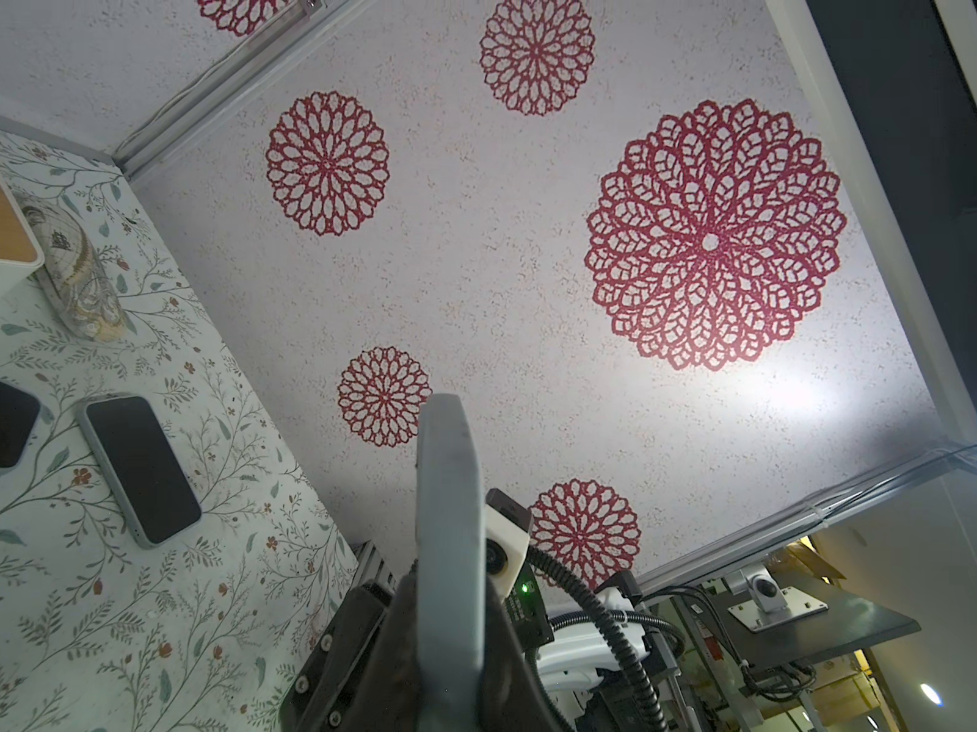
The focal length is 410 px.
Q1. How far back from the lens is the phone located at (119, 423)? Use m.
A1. 0.42 metres

